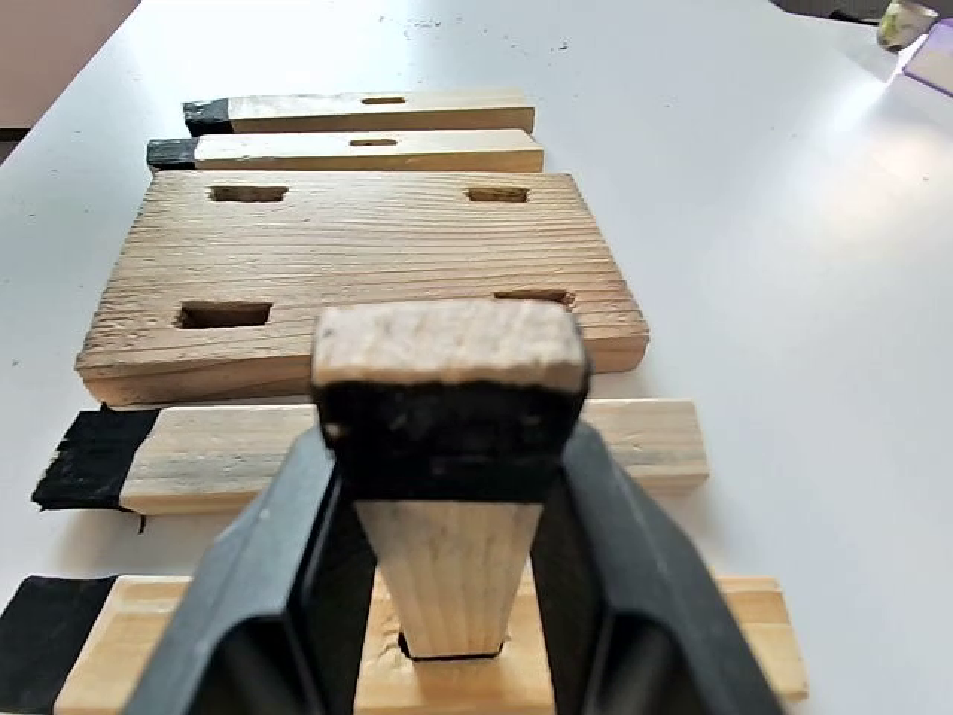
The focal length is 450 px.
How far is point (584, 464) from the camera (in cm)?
6.8
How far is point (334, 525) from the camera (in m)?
0.063
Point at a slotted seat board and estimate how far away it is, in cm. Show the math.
Location: (233, 259)
Edge pixels: (105, 291), (610, 256)
Apparent size = sqrt((610 - 105)^2 + (291 - 256)^2) = 506 px
Real size ≈ 19.6 cm
Distance from the camera = focal length * real size / apparent size = 450 * 19.6 / 506 = 17.4 cm
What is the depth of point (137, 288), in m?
0.167
